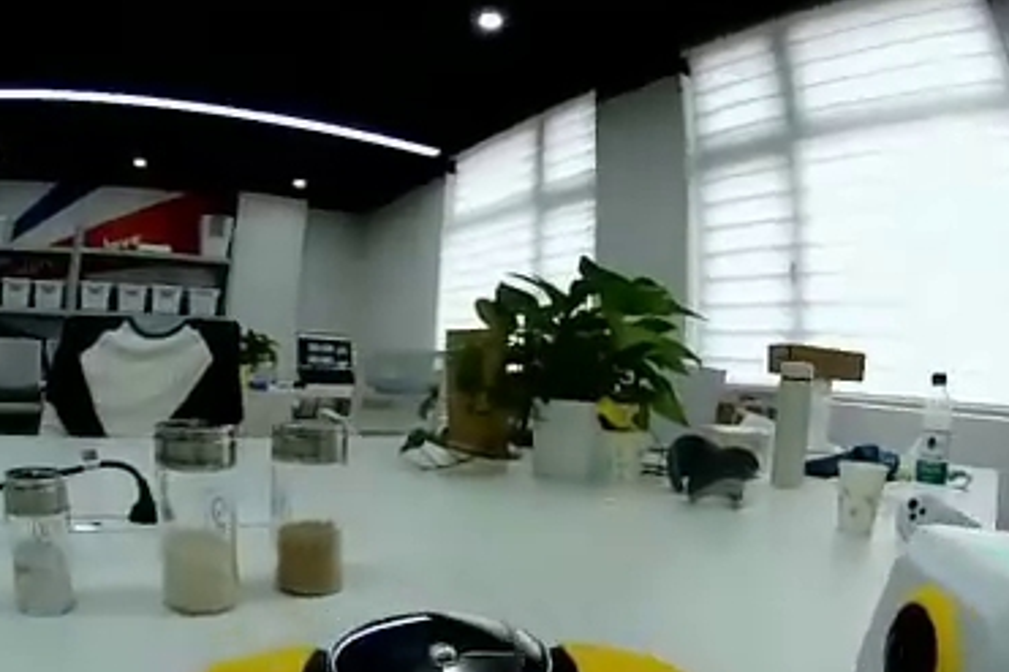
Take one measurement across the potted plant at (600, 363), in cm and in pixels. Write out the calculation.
True span: about 29.8 cm
Opposite edges: (505, 393), (682, 338)
Span in the image = sqrt((682 - 505)^2 + (393 - 338)^2) = 185 px
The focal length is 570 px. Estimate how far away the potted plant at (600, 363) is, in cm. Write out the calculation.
Distance from the camera = focal length * true span / span in the image = 570 * 29.8 / 185 = 91.8 cm
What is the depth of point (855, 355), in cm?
138.4
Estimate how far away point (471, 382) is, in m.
0.90
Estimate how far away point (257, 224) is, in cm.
493.9
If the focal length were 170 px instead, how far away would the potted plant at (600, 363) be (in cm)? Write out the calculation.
Distance from the camera = focal length * true span / span in the image = 170 * 29.8 / 185 = 27.4 cm
